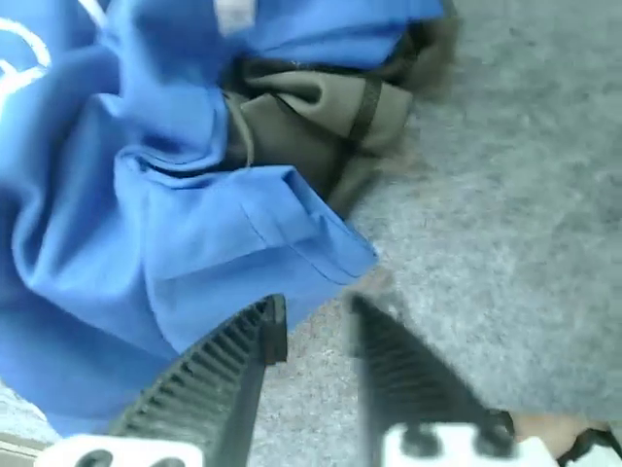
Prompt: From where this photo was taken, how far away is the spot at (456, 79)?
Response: From the viewpoint of this photo, the spot at (456, 79) is 18.6 cm away.

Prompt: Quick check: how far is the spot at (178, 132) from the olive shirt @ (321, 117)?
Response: As the crow flies, the spot at (178, 132) to the olive shirt @ (321, 117) is 5.4 cm.

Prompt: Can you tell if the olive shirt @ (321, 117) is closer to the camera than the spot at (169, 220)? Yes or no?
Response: No

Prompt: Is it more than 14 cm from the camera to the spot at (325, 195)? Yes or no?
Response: Yes

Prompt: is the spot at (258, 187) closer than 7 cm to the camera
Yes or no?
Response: No

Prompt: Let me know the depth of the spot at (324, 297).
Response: The depth of the spot at (324, 297) is 17.4 cm.

